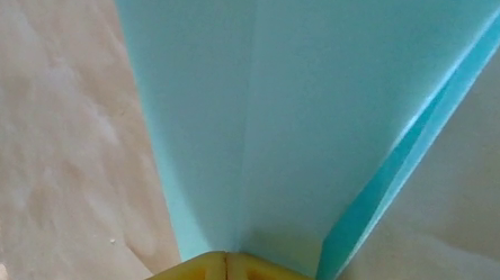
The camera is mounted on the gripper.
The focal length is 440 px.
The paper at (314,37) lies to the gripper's right.
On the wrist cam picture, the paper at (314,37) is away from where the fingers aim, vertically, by 51 millimeters up.
